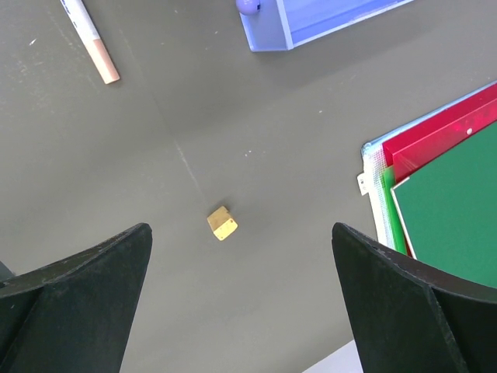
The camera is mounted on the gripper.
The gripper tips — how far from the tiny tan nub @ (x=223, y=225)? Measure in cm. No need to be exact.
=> 14 cm
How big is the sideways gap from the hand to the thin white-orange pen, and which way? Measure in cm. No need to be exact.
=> left 12 cm
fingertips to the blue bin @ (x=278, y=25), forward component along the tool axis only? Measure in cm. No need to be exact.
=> 13 cm
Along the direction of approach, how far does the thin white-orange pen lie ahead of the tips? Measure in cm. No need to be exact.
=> 15 cm
